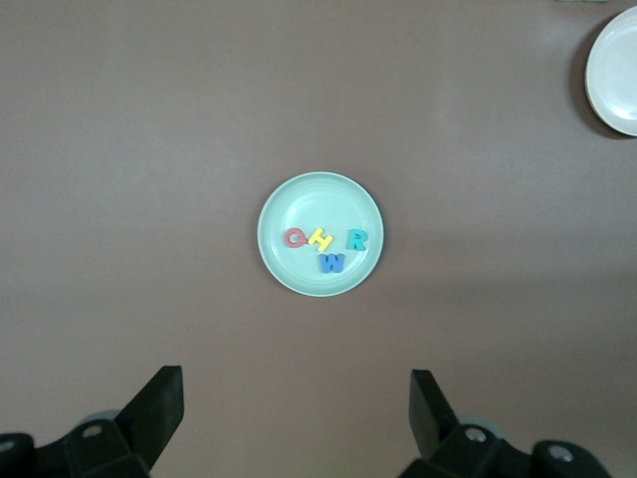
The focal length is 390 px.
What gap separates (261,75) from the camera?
2.010 feet

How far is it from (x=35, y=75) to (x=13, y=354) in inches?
18.18

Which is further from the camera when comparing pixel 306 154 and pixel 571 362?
pixel 571 362

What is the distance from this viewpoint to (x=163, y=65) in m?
0.607

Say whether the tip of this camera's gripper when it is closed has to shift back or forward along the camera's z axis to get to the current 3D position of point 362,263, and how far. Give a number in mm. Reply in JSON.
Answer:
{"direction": "forward", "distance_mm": 469}

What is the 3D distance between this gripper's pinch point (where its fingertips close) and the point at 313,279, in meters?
0.476

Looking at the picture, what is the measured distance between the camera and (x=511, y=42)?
24.27 inches

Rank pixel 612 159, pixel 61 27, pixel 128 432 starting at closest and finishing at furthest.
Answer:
pixel 128 432 < pixel 61 27 < pixel 612 159

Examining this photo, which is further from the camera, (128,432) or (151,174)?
(151,174)

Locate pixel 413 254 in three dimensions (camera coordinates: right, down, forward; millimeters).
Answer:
(154, 19, 648)

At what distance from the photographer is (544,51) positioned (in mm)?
619

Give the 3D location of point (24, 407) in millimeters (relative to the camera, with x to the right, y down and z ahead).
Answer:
(-513, 284, 661)

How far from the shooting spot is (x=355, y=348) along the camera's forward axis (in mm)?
664

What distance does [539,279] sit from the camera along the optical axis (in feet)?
2.159

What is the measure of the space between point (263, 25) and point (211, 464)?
74.9 centimetres

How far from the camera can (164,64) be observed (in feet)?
1.992

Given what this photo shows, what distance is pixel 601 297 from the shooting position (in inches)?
26.19

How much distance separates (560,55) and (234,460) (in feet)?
2.891

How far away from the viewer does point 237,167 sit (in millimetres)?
627

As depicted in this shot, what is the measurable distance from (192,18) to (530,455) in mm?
696

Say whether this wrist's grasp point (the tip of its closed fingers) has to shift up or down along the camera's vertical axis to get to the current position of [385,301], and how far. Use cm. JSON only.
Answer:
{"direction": "down", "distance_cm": 3.6}

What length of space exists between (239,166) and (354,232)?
0.708 feet

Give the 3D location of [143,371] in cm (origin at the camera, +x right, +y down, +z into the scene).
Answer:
(-30.6, 22.1, 66.0)

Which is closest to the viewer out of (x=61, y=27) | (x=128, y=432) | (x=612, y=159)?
(x=128, y=432)

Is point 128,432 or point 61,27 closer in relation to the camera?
point 128,432

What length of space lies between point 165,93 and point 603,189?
0.740 metres

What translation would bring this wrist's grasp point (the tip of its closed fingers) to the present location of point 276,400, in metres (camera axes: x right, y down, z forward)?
(-0.069, 0.212, 0.506)
